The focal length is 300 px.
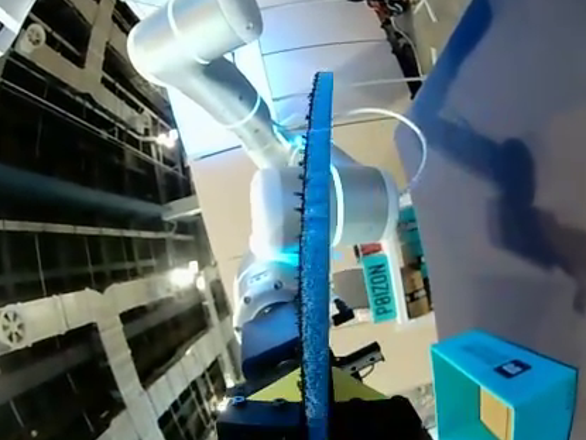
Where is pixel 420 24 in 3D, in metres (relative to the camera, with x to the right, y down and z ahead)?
(0.911, -1.538, 1.779)

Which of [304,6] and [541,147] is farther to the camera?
[304,6]

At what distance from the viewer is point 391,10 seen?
200.0 centimetres

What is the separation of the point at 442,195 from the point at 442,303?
1.161 ft

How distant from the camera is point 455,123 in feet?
1.855

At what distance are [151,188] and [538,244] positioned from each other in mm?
6346

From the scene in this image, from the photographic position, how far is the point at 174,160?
661.1 cm

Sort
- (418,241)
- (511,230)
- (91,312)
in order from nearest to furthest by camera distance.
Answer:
(511,230)
(418,241)
(91,312)

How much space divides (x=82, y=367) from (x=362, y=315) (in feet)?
13.017

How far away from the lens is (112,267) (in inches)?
169.69

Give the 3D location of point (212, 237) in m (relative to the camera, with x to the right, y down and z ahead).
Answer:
(-0.624, 0.127, 2.256)

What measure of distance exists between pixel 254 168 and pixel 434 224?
1.598 metres

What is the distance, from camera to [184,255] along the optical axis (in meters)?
6.478

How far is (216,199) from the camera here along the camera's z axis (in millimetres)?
2217

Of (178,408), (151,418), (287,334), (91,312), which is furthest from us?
(178,408)

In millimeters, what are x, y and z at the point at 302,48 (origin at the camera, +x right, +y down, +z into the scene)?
(52, -1448, 2216)

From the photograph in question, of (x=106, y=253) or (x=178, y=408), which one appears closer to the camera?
(x=106, y=253)

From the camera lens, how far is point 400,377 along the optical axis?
2342mm

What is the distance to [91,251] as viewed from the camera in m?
3.928

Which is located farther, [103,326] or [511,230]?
[103,326]

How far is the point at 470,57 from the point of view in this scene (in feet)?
1.408

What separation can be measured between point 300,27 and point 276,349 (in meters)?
2.680

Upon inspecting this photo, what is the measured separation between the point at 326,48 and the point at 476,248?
223.3cm
